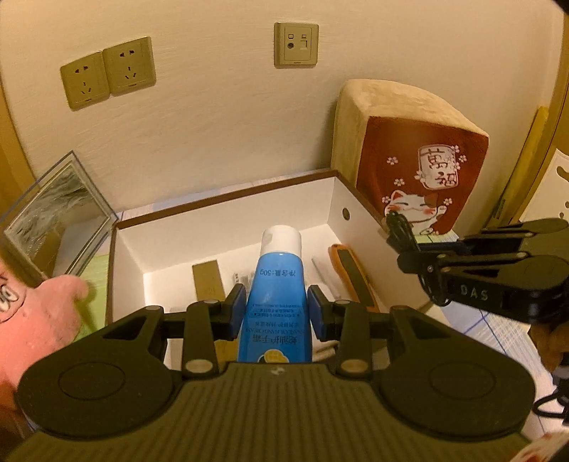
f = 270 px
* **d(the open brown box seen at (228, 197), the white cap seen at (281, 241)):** 212 mm.
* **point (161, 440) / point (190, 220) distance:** 338 mm.
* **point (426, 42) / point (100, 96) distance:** 701 mm.
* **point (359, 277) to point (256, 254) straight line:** 165 mm.
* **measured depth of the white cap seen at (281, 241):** 160 mm.
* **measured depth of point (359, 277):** 372 mm.
